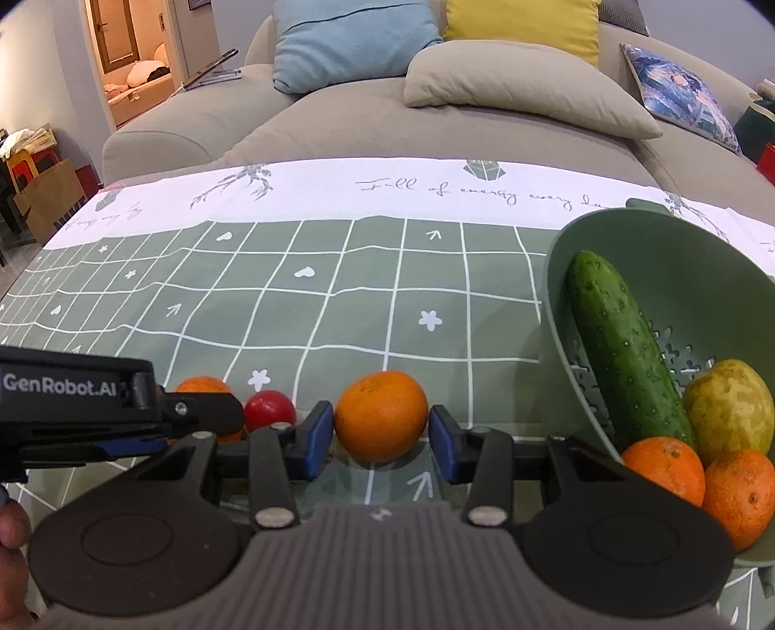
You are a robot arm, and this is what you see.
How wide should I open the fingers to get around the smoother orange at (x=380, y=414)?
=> around 38 mm
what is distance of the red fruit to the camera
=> around 163 mm
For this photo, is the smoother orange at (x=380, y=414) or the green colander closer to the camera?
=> the smoother orange
